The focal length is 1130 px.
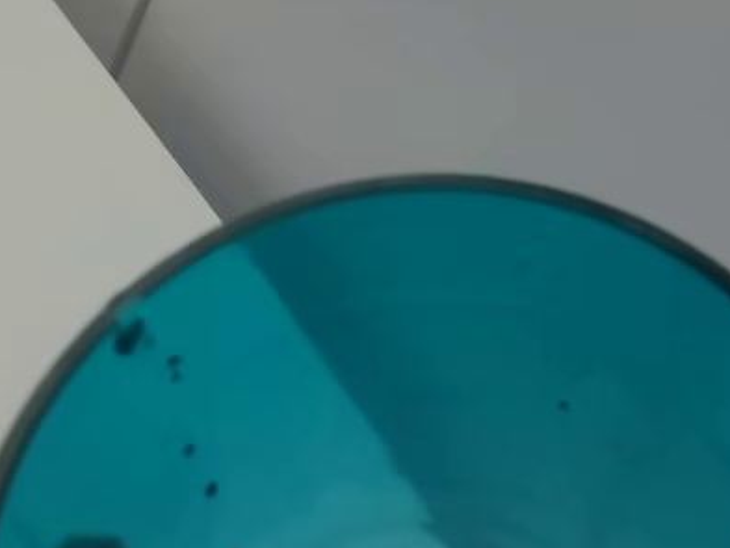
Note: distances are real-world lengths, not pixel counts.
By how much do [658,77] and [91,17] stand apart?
1.026ft

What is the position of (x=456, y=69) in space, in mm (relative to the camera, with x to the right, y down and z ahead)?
(36, -81, 450)

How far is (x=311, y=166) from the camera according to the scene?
50.7 cm

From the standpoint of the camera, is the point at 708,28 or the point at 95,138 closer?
the point at 708,28

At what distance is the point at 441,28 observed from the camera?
1.478 feet

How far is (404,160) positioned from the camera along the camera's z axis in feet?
1.553

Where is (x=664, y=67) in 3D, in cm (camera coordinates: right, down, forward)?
(10.5, -7.2, 39.7)

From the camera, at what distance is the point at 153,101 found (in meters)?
0.568

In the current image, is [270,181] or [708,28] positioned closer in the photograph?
[708,28]

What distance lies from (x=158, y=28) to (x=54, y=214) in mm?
130

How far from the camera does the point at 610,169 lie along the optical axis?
16.39 inches

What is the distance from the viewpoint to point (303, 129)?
506mm

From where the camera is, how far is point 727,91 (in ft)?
1.260

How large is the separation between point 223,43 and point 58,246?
0.427 feet

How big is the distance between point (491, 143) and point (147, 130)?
17.4 cm

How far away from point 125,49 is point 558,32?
24.6 cm

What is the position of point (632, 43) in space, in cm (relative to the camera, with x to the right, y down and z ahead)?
(9.5, -8.2, 40.3)

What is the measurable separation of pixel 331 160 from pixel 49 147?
0.395 feet

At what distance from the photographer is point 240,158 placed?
1.755 feet

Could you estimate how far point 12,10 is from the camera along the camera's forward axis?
533 mm

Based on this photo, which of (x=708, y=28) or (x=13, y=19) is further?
(x=13, y=19)
